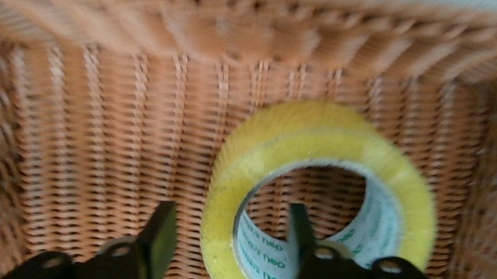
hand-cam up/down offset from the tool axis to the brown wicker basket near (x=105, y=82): up by 2.7 inches
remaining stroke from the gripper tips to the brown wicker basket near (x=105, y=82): 1.8 inches
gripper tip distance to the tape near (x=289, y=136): 2.1 inches
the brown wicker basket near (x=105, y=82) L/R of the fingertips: left
